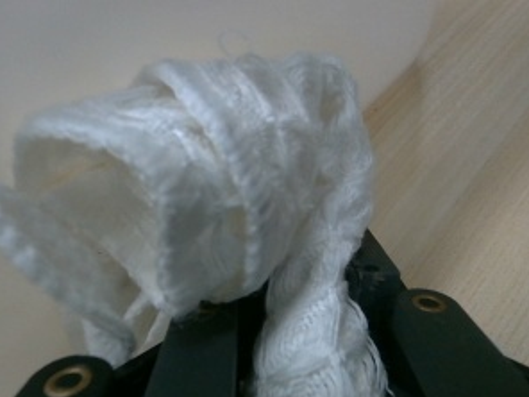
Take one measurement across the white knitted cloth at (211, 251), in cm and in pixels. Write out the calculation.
True span ≈ 6.4 cm
Opposite edges: (24, 271), (363, 235)
Apparent span = √((363 − 24)² + (271 − 235)²) = 341 px
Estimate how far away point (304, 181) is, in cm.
7.2
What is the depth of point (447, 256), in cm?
12.5
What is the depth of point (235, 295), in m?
0.073
